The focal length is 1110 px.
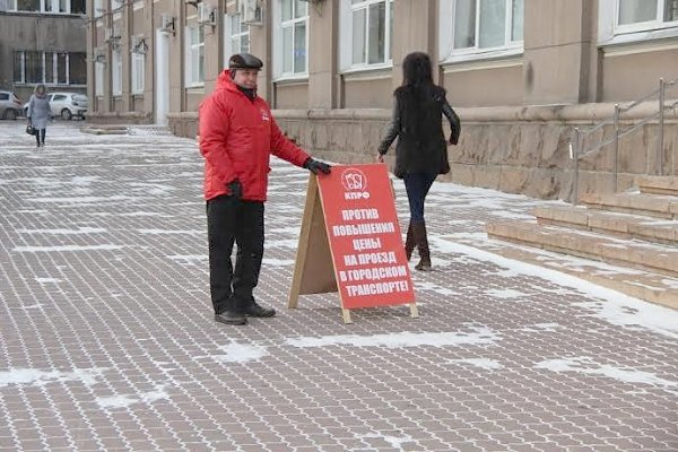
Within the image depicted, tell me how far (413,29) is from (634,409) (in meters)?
14.0

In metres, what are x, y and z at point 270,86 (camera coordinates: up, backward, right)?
(3.33, -26.38, -1.63)

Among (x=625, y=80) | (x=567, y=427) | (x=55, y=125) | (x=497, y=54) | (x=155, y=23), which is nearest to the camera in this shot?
(x=567, y=427)

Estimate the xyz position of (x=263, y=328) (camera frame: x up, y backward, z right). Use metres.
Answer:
(-0.65, -7.04, -0.48)

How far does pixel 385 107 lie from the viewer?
65.4 feet

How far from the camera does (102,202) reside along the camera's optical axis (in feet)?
48.6

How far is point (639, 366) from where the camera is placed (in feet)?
19.8

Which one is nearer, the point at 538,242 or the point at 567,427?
the point at 567,427

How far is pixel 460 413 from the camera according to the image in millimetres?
5180

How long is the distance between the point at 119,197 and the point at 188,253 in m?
5.80

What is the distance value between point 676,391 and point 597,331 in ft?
4.55

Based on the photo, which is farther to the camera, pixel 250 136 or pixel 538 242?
pixel 538 242

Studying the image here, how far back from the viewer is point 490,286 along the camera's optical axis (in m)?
8.55

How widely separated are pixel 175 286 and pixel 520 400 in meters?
3.80

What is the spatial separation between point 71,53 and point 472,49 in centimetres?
4860

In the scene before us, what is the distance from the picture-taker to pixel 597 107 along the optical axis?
13.4 meters

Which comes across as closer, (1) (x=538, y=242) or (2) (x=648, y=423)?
(2) (x=648, y=423)

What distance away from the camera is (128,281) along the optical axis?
868 centimetres

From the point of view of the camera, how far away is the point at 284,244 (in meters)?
10.8

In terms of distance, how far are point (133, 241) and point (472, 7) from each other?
28.1ft

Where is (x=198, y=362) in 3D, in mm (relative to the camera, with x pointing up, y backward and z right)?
(-752, -6102, -776)

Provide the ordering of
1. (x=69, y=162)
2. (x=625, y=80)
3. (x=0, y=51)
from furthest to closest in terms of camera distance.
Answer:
(x=0, y=51), (x=69, y=162), (x=625, y=80)

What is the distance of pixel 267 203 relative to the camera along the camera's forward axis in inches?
574
